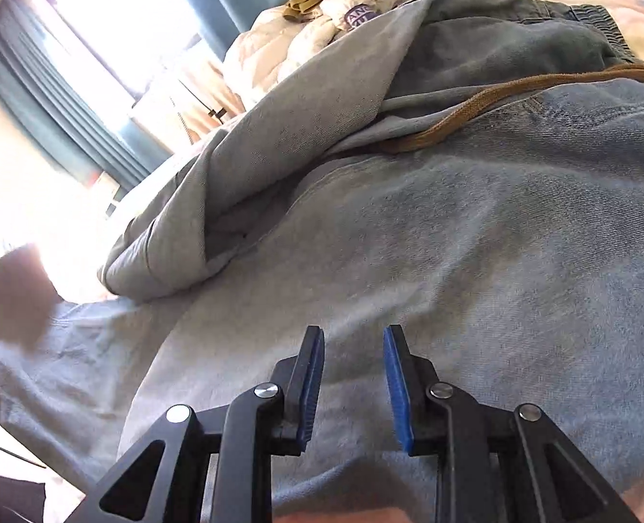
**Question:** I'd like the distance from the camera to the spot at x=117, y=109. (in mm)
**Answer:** 1224 millimeters.

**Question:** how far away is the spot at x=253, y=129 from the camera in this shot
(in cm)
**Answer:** 23.8 centimeters.

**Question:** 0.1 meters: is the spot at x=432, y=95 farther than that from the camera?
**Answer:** Yes.

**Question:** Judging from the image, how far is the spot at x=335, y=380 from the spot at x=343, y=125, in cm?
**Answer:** 19.2 centimeters.

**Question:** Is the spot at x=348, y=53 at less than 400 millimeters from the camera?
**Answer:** Yes.

